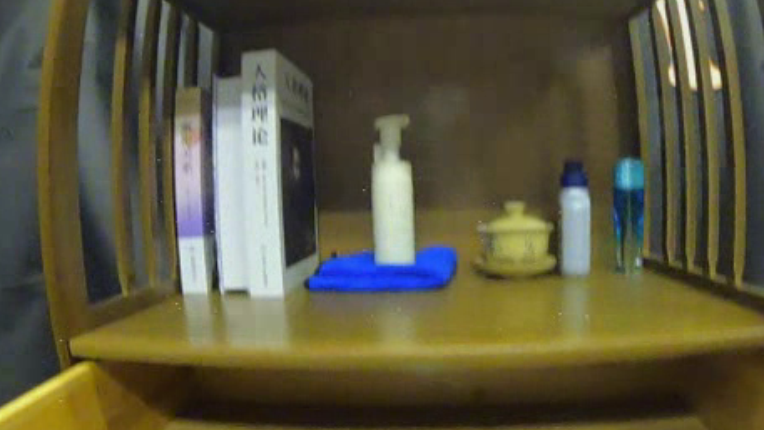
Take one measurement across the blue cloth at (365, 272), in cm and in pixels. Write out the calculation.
Real span ≈ 14.3 cm
Edge pixels: (311, 276), (456, 266)
Apparent span = sqrt((456 - 311)^2 + (276 - 266)^2) = 145 px
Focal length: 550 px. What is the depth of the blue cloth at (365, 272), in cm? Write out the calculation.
Depth = focal length * real span / apparent span = 550 * 14.3 / 145 = 54.2 cm
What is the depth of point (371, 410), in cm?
47.5
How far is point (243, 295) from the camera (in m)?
0.513
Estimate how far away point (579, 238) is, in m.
0.544
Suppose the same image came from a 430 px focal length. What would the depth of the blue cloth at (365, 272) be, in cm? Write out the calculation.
Depth = focal length * real span / apparent span = 430 * 14.3 / 145 = 42.4 cm
